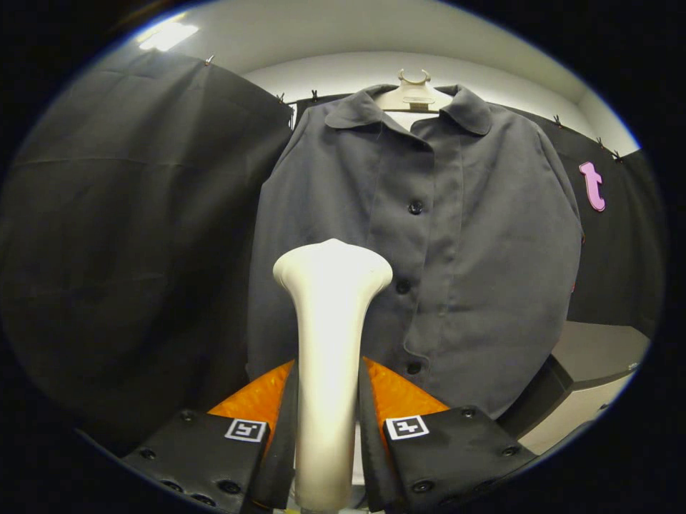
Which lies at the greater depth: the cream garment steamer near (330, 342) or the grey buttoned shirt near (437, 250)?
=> grey buttoned shirt
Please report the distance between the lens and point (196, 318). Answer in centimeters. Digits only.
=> 66.7
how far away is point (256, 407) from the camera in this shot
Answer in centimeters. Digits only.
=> 7.7
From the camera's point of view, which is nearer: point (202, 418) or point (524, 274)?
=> point (202, 418)
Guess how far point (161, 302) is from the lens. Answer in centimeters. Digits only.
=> 53.1
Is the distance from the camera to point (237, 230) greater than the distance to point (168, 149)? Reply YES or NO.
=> YES
